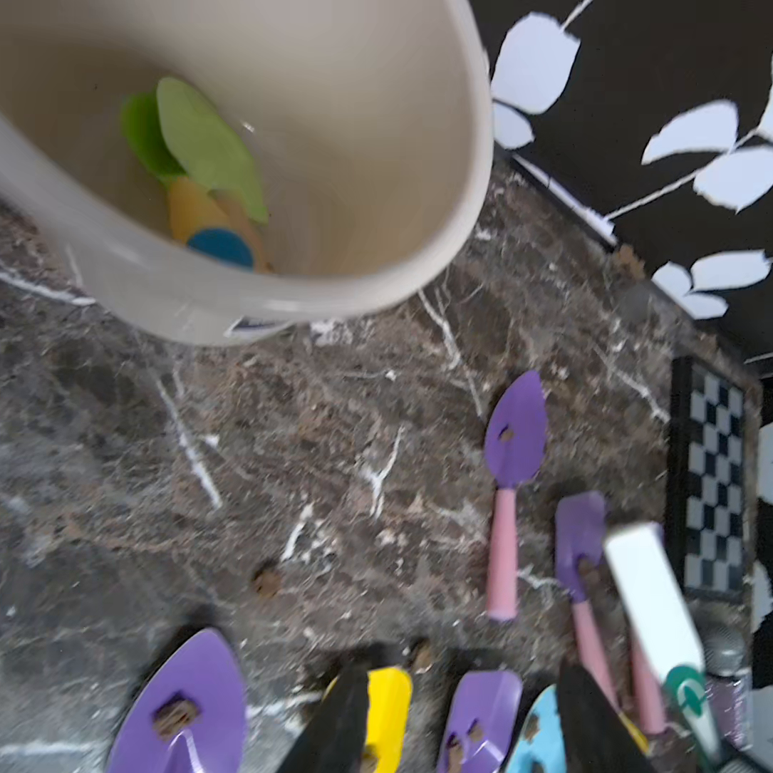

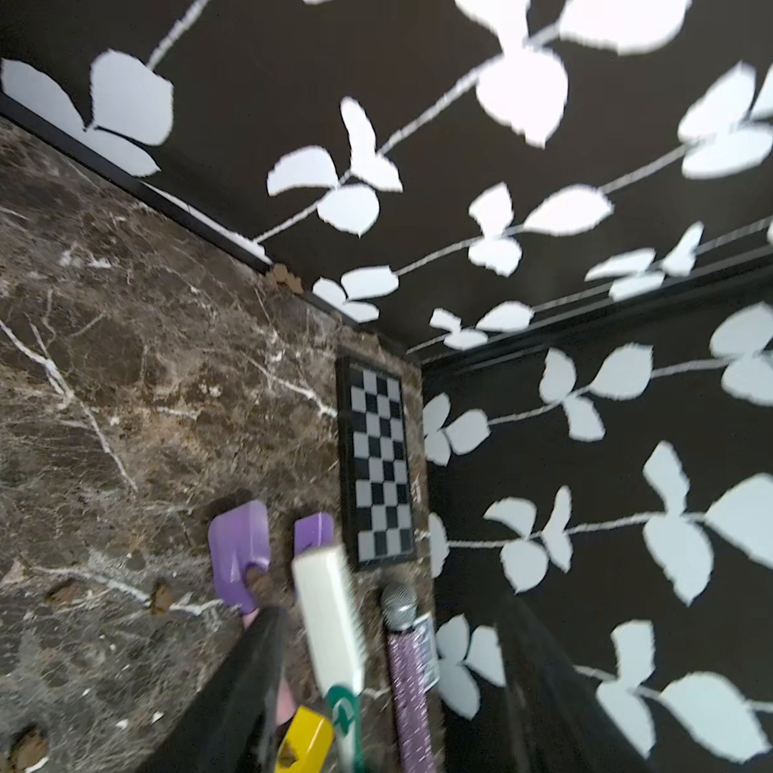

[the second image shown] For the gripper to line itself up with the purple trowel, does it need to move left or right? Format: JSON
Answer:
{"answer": "left"}
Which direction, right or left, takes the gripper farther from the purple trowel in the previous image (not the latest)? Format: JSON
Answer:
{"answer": "left"}
